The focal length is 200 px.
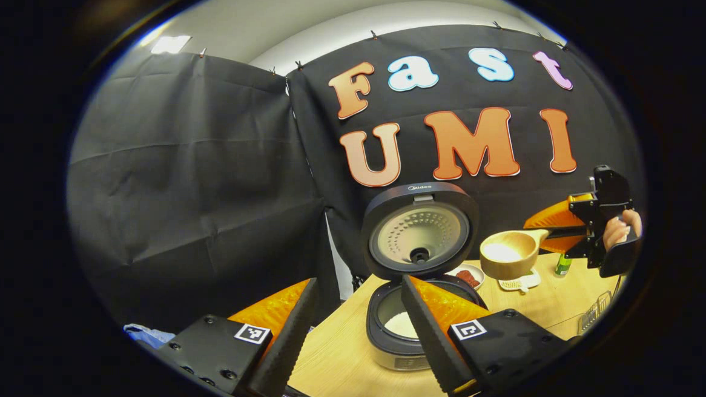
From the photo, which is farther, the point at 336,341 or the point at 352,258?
the point at 352,258

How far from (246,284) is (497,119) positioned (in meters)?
1.227

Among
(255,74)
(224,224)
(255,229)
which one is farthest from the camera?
(255,74)

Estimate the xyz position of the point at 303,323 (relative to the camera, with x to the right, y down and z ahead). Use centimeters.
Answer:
(-3.0, 8.7, 9.3)

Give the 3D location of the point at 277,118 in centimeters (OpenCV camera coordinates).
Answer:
(-41.3, -50.0, 92.2)

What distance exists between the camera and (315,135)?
3.404 ft

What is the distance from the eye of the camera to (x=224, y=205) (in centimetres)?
59.7

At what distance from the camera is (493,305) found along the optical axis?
0.355 metres

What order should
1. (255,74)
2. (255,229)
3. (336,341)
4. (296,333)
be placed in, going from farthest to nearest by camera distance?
(255,74), (255,229), (336,341), (296,333)

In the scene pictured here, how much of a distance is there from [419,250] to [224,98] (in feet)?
3.252

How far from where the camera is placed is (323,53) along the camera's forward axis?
91.7cm

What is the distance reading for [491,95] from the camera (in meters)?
0.515

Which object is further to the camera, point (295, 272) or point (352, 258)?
point (352, 258)

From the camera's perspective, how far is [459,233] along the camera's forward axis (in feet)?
1.132

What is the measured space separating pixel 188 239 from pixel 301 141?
853mm

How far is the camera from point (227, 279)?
0.544 metres

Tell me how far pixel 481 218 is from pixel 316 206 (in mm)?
825

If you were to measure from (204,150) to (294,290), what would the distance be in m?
0.712

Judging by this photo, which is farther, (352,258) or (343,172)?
(352,258)

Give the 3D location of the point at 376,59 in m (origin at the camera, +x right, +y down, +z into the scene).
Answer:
(0.121, -0.808, 0.746)

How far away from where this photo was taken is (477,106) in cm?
56.6

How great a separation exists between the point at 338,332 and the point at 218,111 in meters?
1.003

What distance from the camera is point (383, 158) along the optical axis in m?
0.863
